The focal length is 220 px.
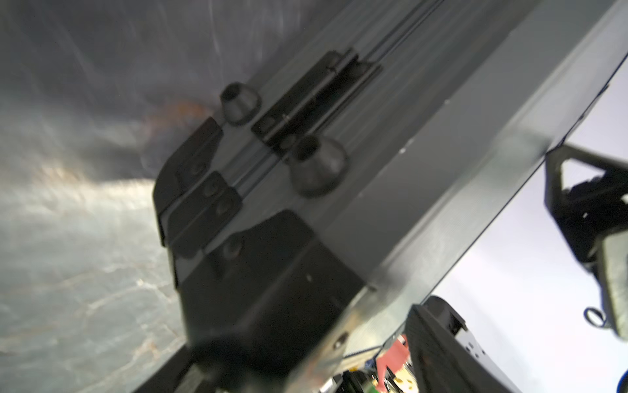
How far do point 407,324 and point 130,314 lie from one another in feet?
0.537

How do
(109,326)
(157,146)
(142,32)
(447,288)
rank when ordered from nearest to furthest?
(142,32) < (157,146) < (109,326) < (447,288)

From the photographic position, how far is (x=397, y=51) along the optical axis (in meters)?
0.080

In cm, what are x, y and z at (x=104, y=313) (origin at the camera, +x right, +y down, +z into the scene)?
(-12.3, 6.5, 12.7)

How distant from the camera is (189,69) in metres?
0.093

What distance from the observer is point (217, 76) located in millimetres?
100

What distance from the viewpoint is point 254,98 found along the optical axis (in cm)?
8.8

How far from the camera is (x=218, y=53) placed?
96 mm

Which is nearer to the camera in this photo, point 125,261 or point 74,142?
point 74,142

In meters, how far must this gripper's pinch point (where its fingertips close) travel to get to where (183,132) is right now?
0.100

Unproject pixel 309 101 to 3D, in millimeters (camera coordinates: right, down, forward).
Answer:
(-2, -30, 78)

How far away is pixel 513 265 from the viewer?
57.5cm

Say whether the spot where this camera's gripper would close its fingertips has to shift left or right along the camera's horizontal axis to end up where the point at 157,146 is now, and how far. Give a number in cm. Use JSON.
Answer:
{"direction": "left", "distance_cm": 7.3}

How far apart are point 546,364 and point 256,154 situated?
883 millimetres

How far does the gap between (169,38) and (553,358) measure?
2.990ft

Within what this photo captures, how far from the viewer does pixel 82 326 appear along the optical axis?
0.123 m

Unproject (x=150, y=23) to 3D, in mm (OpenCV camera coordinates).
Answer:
(-60, -57, 79)

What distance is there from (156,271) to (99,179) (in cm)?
6.4

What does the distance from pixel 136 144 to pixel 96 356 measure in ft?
0.456

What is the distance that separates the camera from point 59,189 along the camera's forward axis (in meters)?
0.088

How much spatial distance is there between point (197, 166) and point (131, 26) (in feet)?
0.161

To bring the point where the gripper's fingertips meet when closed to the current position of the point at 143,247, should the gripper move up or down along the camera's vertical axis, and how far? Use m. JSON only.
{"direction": "up", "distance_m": 0.023}

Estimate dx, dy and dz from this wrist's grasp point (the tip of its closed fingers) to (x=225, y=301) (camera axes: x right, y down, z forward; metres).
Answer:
(-0.023, -0.025, -0.039)

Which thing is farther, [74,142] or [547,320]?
[547,320]

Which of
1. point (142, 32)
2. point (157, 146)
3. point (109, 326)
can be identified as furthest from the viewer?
point (109, 326)

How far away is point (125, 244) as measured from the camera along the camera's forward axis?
0.375ft

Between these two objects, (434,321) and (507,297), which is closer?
(434,321)
